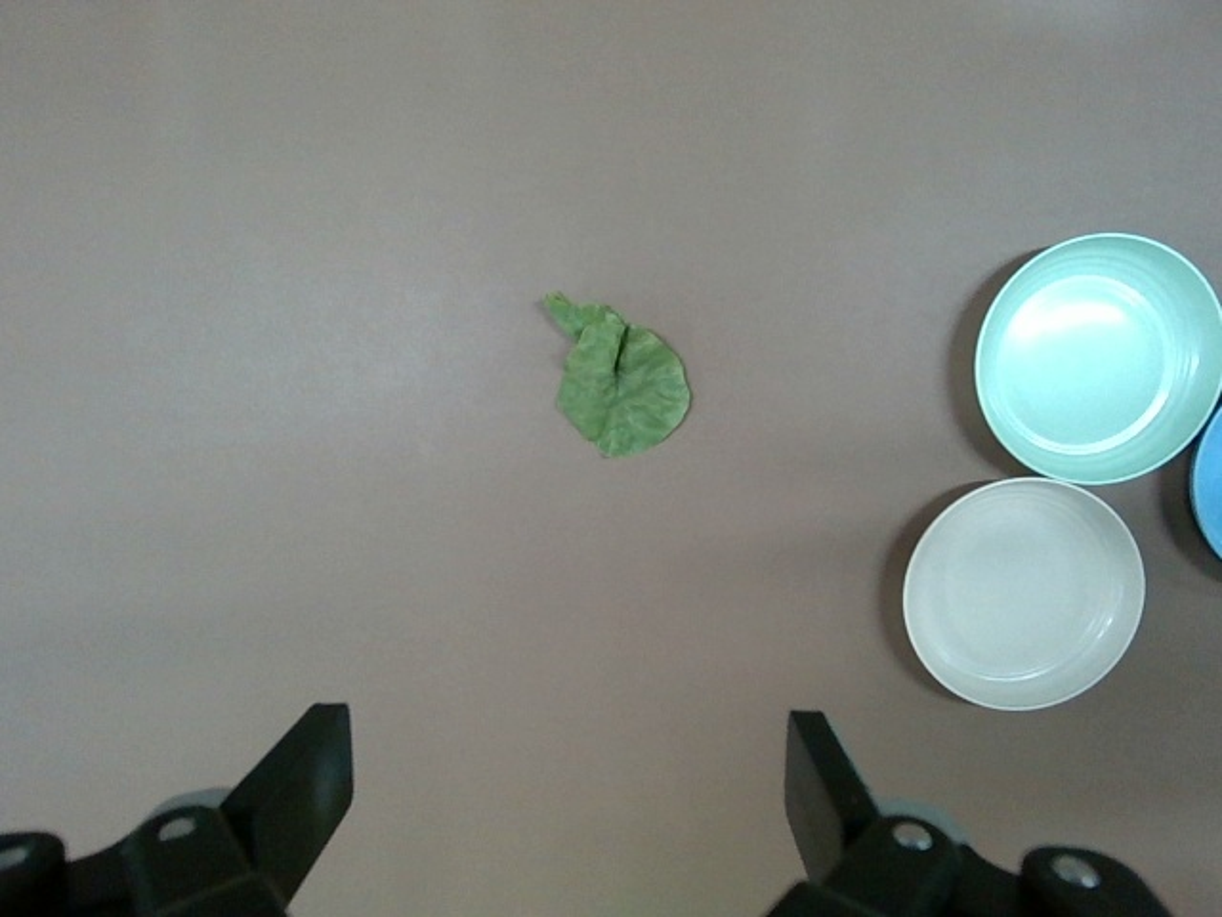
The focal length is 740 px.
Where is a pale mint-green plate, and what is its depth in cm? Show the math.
Position in the image: (1100, 339)
Edge pixels: (1098, 235), (1098, 484)
Apparent span = 484 - 235 = 249 px
True span: about 19.9 cm
Distance = focal length * true span / apparent span = 740 * 19.9 / 249 = 59.1 cm
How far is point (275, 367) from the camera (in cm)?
62.0
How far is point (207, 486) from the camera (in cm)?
63.1
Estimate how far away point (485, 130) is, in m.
0.596
